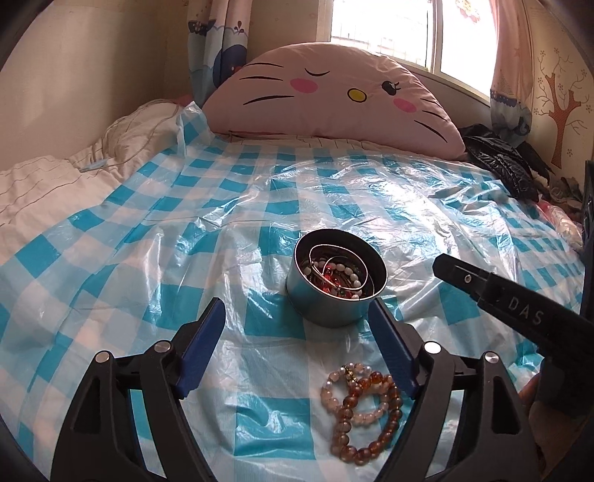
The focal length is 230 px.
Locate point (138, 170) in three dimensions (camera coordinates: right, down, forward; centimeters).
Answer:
(-33.3, -15.3, 38.8)

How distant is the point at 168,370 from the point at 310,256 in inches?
7.09

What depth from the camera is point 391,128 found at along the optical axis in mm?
722

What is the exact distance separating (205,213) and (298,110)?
1.931ft

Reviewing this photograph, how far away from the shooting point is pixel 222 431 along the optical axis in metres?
0.11

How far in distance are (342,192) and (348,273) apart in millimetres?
268

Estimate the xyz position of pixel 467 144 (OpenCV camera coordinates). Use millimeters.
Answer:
(788, -445, 754)

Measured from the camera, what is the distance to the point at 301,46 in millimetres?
656

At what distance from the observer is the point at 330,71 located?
2.197 ft

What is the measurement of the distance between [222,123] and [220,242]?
62.7 centimetres

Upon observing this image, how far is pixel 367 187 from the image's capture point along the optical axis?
0.51m

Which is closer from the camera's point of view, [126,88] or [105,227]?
[105,227]

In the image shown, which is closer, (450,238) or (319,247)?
(319,247)

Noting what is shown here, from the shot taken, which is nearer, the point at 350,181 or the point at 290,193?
the point at 290,193

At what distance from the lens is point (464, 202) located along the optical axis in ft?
1.57

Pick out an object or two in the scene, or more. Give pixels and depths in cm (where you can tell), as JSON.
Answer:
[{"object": "round metal tin", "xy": [336, 287], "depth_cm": 20.8}, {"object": "blue-checked plastic sheet", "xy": [186, 267], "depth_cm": 24.9}, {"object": "pink cat-face pillow", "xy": [334, 96], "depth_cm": 69.7}, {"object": "white quilt", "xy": [48, 185]}]

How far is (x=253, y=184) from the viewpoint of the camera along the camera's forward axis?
0.48 meters

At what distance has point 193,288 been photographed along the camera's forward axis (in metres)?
0.23
